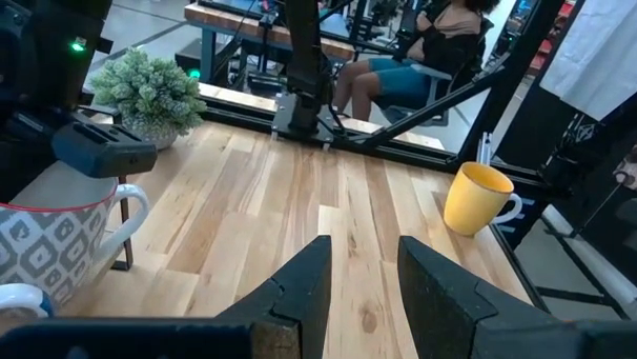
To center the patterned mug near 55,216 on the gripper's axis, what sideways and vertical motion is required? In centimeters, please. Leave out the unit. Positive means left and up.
19.5, -3.4
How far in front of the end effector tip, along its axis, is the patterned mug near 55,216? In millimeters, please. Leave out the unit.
103
